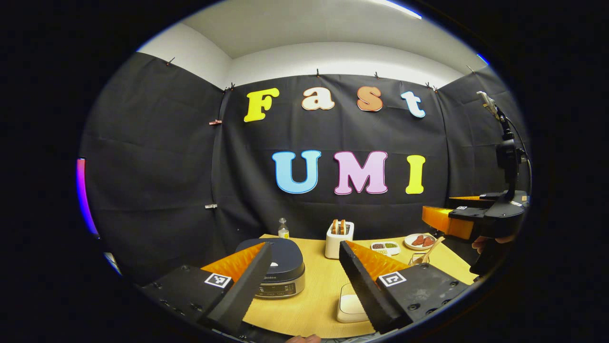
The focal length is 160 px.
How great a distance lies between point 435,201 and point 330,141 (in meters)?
0.883

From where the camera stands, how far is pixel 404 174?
861mm

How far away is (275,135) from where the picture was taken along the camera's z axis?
104.6 centimetres

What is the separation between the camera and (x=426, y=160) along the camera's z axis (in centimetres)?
80.5

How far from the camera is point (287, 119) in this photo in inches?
41.21

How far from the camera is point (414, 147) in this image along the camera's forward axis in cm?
84.8

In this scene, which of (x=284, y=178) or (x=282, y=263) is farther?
(x=284, y=178)

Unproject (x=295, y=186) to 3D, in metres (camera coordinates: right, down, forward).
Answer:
(-0.063, 0.081, 0.998)

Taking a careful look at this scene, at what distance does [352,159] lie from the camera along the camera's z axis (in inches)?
37.33

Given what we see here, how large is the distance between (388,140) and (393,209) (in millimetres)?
522

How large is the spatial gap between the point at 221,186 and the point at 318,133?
841mm

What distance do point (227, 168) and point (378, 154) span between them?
43.36 inches

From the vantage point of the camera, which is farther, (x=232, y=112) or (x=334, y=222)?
(x=232, y=112)

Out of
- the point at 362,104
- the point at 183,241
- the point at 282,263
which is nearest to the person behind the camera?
the point at 282,263

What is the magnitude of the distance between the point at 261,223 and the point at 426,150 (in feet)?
4.308

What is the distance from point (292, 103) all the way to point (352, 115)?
1.541ft

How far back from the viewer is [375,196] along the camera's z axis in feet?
2.959

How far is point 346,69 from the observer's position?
1.006 metres

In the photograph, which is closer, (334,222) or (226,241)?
(334,222)

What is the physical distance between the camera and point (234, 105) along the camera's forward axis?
3.648ft

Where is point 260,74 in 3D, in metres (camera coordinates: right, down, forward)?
(-0.432, -1.113, 1.136)

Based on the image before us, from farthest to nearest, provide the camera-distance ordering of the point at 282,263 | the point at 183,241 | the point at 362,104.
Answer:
the point at 362,104 → the point at 183,241 → the point at 282,263

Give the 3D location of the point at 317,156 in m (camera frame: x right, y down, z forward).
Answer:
(0.078, -0.143, 0.990)
